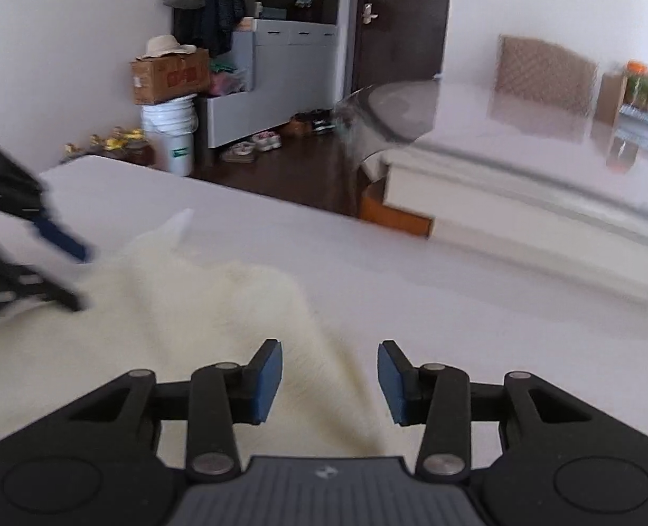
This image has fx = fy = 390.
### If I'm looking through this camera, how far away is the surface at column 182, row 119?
1.95 metres

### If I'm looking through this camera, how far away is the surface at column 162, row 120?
1.89 metres

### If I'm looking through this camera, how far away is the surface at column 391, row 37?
2.88 metres

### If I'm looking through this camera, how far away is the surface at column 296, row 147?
2.62 metres

